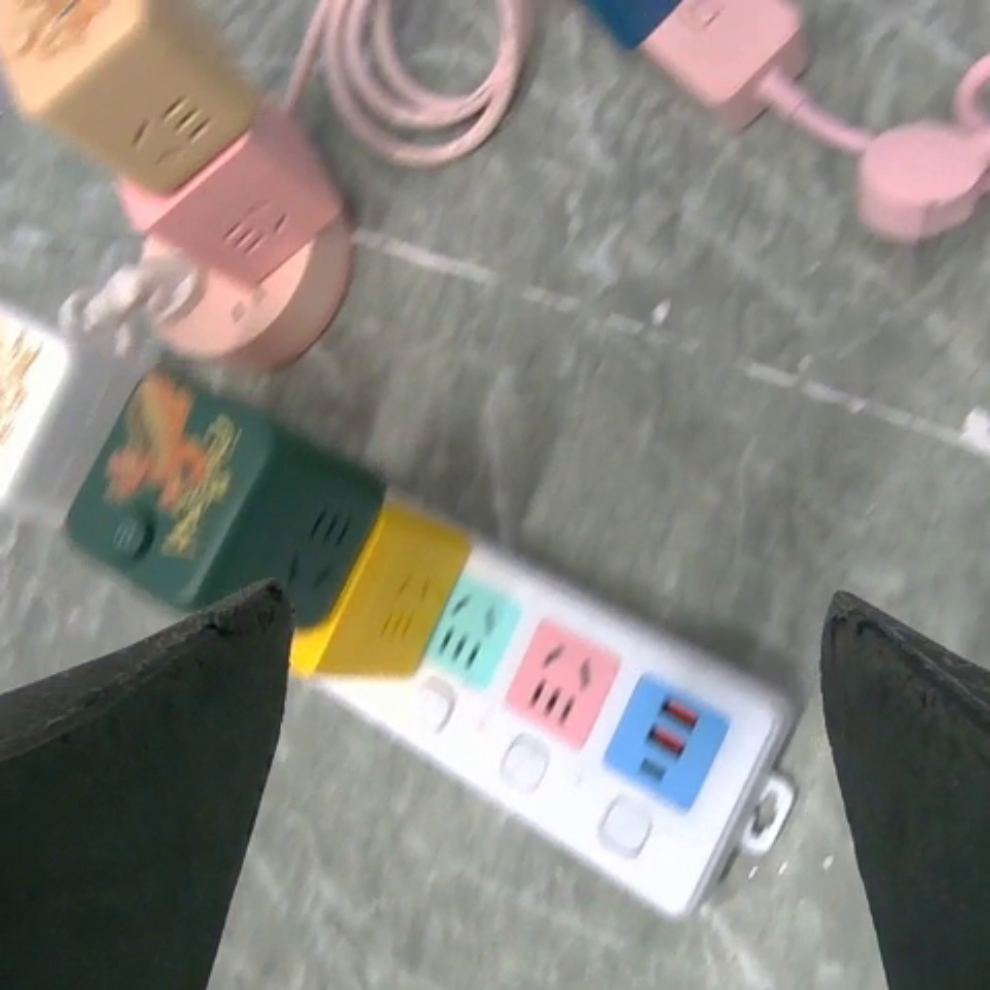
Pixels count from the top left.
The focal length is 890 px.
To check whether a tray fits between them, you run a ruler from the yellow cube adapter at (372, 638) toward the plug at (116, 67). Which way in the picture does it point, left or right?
Left
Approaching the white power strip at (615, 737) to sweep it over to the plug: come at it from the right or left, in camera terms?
Right
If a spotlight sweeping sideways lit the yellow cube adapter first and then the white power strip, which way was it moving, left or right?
Right
